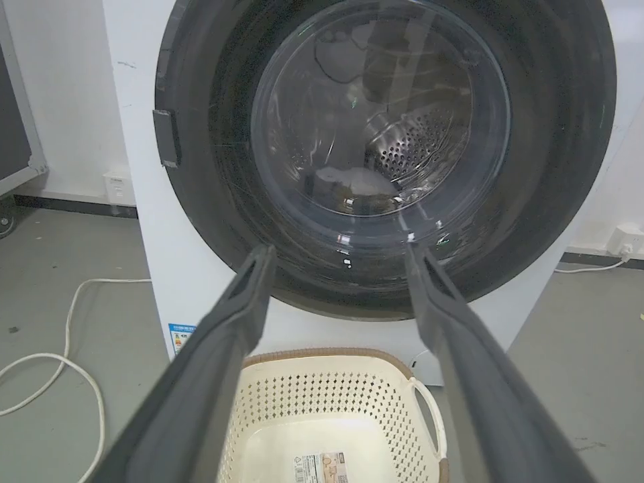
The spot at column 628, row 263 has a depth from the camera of 43.1 inches.
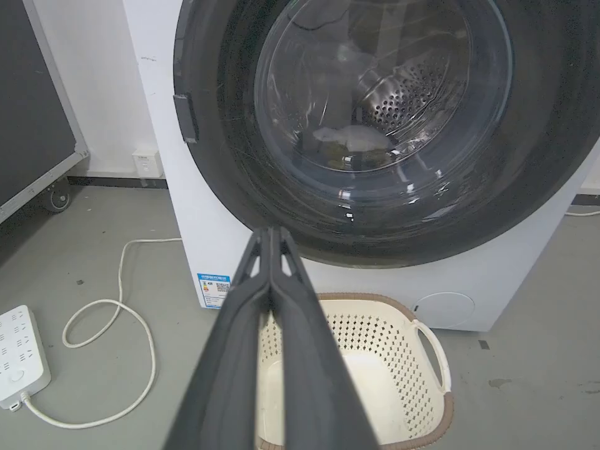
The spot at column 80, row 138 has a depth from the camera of 40.6 inches.
